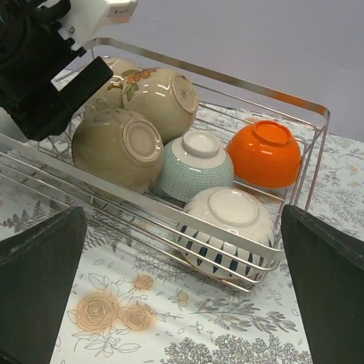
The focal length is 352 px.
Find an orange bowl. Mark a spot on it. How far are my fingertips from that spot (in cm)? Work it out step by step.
Where the fingertips would meet: pixel (182, 214), depth ~ 14.9 cm
Orange bowl: pixel (263, 153), depth ~ 47.3 cm
Forward = object depth - fingertip depth = 47.3 - 14.9 = 32.4 cm
Right of the fingertips ~ 10.6 cm
Down from the fingertips ~ -4.1 cm
Distance = sqrt(forward**2 + right**2 + down**2) = sqrt(32.4**2 + 10.6**2 + (-4.1)**2) = 34.3 cm
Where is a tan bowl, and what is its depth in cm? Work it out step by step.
Location: (119, 148)
Opposite edges: (76, 128), (162, 163)
Span in pixels = sqrt((162 - 76)**2 + (163 - 128)**2) = 93 px
Actual span ~ 10.3 cm
Distance = focal length * actual span / span in pixels = 352 * 10.3 / 93 = 39.0 cm
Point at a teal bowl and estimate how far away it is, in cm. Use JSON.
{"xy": [197, 166], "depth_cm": 43.2}
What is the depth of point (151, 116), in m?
0.455
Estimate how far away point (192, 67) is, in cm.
56.8
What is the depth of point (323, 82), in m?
0.661
